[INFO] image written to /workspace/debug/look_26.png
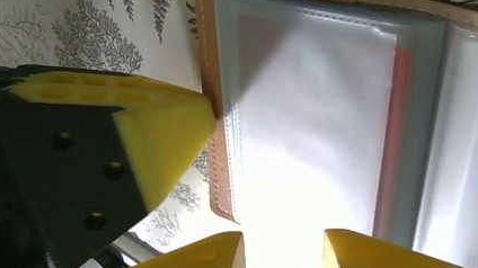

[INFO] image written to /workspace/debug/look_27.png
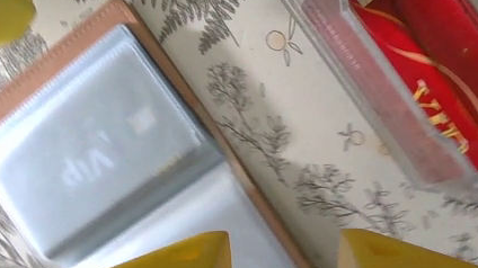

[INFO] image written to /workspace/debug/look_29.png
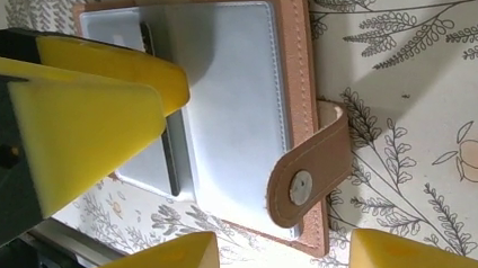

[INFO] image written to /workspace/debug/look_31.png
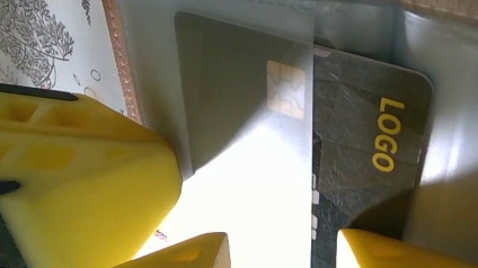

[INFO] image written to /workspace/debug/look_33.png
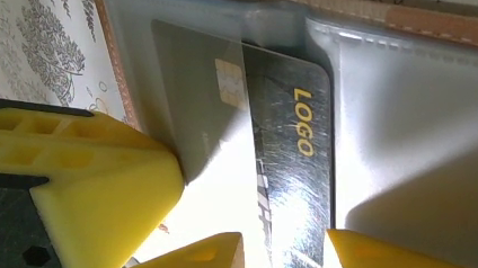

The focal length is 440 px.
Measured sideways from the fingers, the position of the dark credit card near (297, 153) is 0.1in to the right.
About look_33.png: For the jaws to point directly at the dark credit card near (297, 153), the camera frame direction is up.
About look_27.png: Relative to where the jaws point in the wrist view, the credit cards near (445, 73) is 0.7in up.
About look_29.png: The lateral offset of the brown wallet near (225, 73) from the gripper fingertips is 0.8in to the left.
